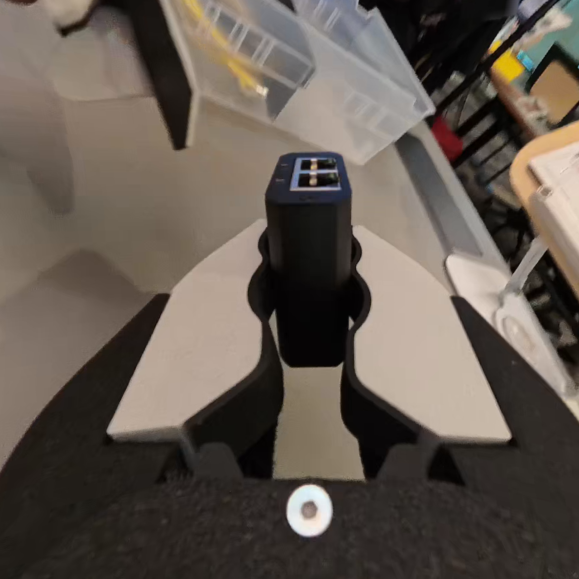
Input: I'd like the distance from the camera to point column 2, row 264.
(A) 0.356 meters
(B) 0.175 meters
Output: (B)
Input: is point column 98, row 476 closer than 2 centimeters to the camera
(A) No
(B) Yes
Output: (A)
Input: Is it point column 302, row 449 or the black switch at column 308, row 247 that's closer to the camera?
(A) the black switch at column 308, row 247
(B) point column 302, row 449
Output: (A)
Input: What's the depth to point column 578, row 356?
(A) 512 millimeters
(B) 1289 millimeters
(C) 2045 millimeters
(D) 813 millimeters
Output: (C)
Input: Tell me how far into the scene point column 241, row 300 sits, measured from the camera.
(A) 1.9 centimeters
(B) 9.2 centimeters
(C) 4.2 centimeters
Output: (B)
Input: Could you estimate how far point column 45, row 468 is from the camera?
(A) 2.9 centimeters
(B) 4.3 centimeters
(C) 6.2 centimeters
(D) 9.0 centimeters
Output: (C)
